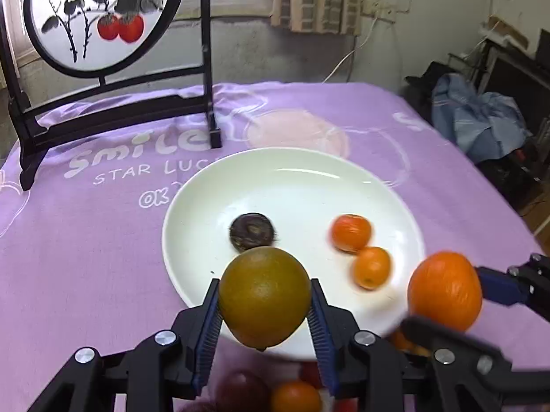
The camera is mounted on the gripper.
Would the dark brown round fruit at [251, 231] take up less of the picture if it were relocated to the yellow fruit at [264, 287]'s position?
=> no
Would the black framed screen stand at [35, 143] have to move leftward in the picture to reach its centre?
=> no
